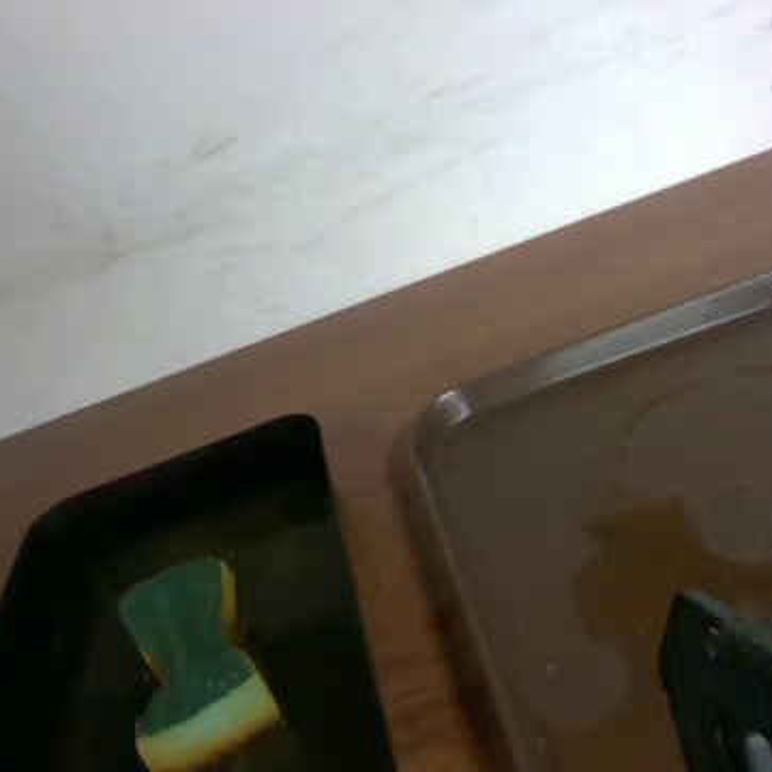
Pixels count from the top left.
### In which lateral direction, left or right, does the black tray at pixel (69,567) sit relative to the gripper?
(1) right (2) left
2

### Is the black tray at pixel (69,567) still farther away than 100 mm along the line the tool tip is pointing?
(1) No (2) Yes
2

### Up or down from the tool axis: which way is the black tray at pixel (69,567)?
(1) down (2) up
1

